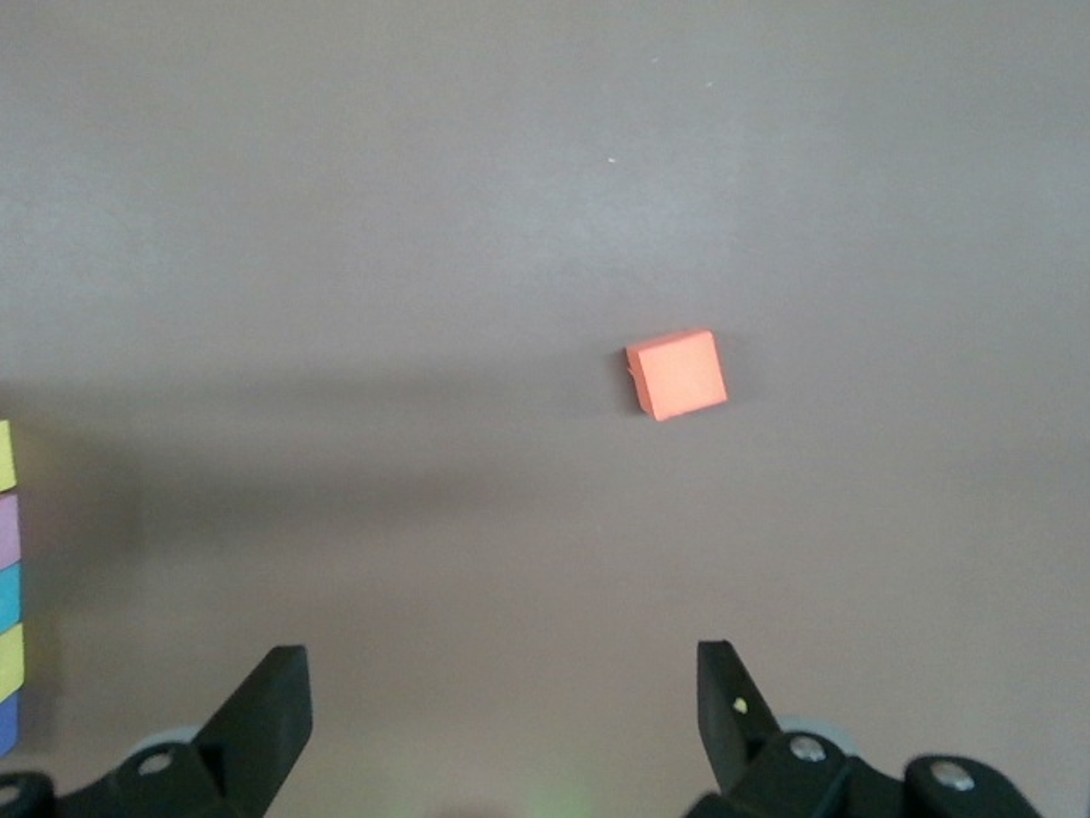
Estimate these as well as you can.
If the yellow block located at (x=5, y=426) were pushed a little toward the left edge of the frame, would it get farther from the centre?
Yes

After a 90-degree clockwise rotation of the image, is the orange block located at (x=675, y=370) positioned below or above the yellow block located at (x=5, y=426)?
Below

